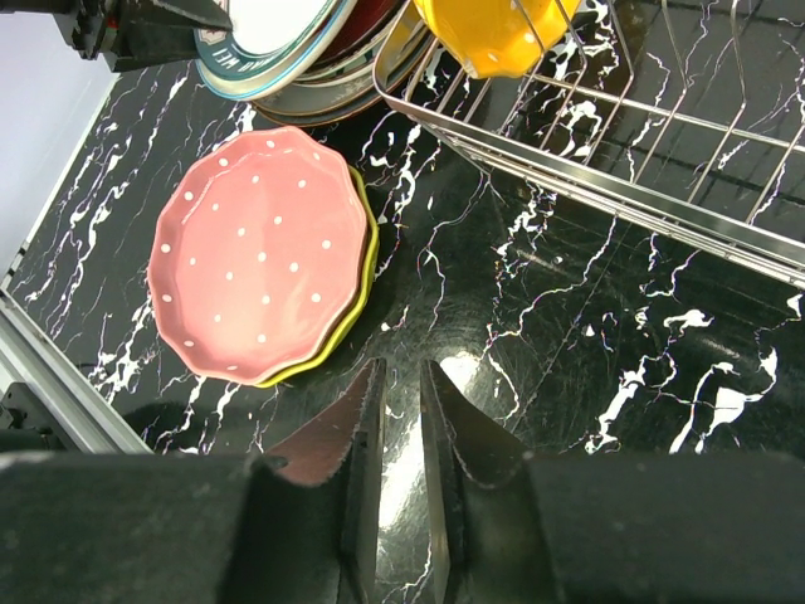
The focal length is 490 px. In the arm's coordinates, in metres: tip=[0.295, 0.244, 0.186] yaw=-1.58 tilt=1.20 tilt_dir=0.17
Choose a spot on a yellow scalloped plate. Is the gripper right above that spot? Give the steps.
Yellow scalloped plate: at (487, 34)
Going straight down, the gripper lands at: (525, 413)
Offset right in the picture ≈ 0.013 m (measured in the arm's xy plane; from this camera angle, the point appears left of the landing spot)
Offset up in the picture ≈ 0.205 m
Picture right, in the arm's axes = (cos(yaw), sin(yaw)) = (cos(-1.58), sin(-1.58)) = (-0.009, -1.000)
Picture up, in the arm's axes = (-sin(yaw), cos(yaw)) = (1.000, -0.009)
Move = offset right × picture right + offset up × picture up = 0.013 × (-0.009, -1.000) + 0.205 × (1.000, -0.009) = (0.205, -0.015) m
Goal = tip + move = (0.295, 0.244) + (0.205, -0.015) = (0.500, 0.229) m
Distance to move = √(0.205² + (-0.015)²) = 0.206 m
Lined up (within 0.02 m)? 0.206 ≥ 0.02, so no
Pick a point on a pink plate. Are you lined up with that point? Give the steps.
Pink plate: at (258, 251)
Going straight down, the gripper lands at: (525, 413)
Offset right in the picture ≈ -0.188 m
Offset up in the picture ≈ 0.129 m
Picture right, in the arm's axes = (cos(yaw), sin(yaw)) = (cos(-1.58), sin(-1.58)) = (-0.009, -1.000)
Picture up, in the arm's axes = (-sin(yaw), cos(yaw)) = (1.000, -0.009)
Move = offset right × picture right + offset up × picture up = -0.188 × (-0.009, -1.000) + 0.129 × (1.000, -0.009) = (0.131, 0.187) m
Goal = tip + move = (0.295, 0.244) + (0.131, 0.187) = (0.426, 0.431) m
Distance to move = √(0.131² + 0.187²) = 0.228 m
Lined up (within 0.02 m)? 0.228 ≥ 0.02, so no
